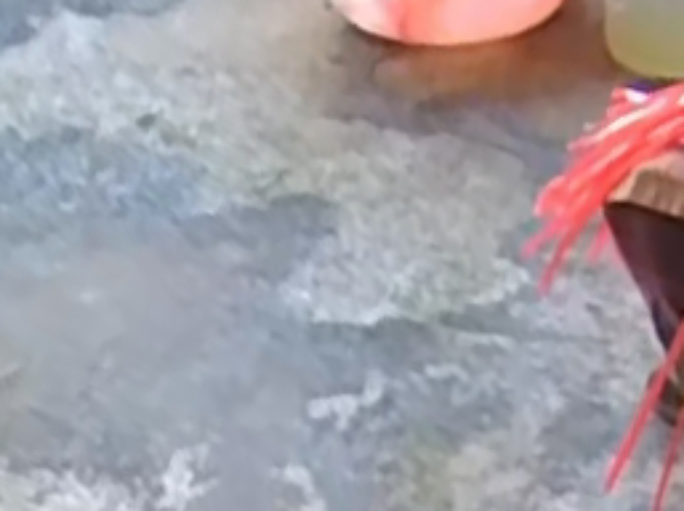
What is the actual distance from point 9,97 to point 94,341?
456 mm

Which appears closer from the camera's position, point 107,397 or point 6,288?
point 107,397

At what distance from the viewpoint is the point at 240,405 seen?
1.179 metres

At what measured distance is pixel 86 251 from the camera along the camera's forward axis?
137.1 cm

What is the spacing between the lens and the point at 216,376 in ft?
3.984

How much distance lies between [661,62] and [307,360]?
644 mm

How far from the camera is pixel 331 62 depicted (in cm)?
160.6

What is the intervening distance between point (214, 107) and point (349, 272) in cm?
35.1

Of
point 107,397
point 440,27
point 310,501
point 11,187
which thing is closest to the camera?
point 310,501

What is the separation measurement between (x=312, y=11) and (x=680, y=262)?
1016 mm

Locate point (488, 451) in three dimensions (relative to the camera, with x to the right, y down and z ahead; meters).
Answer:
(0.107, 0.143, 1.104)

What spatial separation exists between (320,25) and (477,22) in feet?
0.600

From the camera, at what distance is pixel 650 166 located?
2.472 ft

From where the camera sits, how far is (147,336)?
1.263 meters

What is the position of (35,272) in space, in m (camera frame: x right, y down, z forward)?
(-0.273, 0.015, 1.353)

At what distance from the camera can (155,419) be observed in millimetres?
1175

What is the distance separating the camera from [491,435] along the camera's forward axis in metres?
1.117

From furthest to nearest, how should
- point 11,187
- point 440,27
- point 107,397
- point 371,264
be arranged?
point 440,27
point 11,187
point 371,264
point 107,397

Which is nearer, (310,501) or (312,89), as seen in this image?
(310,501)

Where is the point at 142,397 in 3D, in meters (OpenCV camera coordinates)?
(-0.157, 0.112, 1.199)

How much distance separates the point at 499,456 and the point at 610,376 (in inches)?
5.43

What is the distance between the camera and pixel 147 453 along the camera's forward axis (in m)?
1.139

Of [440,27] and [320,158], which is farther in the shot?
[440,27]
